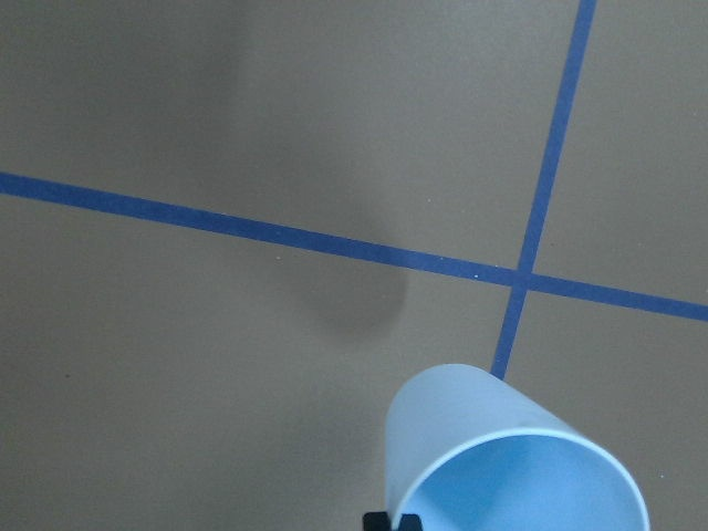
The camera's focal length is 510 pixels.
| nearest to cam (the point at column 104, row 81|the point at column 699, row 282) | point at column 104, row 81 |
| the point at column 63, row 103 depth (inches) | 10 |
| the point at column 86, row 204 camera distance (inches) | 10 |
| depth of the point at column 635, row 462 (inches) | 13 |
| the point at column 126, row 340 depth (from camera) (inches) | 10 |
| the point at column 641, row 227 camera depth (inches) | 12 |
